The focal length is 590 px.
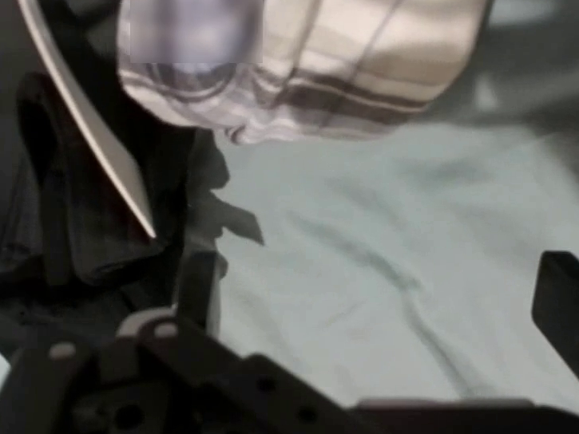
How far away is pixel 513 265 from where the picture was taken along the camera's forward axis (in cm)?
25.4

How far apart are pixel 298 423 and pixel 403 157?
0.584 ft

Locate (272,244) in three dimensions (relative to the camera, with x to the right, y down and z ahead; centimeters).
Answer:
(-0.9, 1.4, 29.4)

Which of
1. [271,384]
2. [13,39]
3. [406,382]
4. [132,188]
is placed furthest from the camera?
[406,382]

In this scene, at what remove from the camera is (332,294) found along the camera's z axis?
0.972 feet

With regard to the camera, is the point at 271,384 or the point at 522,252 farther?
the point at 522,252

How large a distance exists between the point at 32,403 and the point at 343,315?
0.221 m

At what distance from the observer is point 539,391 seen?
0.283 m

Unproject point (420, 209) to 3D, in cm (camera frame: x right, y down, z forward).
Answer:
(5.7, -0.3, 25.6)

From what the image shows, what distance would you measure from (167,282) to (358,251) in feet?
0.310

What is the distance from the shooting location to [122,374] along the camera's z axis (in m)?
0.110

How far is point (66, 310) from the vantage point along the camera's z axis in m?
0.262

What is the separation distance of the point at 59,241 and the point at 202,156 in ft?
0.251

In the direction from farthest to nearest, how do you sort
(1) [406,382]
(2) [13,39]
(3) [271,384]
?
(1) [406,382]
(2) [13,39]
(3) [271,384]

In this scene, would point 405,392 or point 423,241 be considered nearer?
point 423,241

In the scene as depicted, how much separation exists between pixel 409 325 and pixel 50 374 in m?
0.217

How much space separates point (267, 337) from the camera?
327 millimetres

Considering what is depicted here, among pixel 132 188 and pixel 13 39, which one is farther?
pixel 13 39

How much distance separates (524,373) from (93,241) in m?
0.208

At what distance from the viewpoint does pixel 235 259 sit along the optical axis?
0.307 metres

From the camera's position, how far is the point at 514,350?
27.7cm

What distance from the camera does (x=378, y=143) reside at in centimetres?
24.8

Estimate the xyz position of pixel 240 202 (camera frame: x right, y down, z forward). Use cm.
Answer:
(-2.4, -0.7, 28.8)
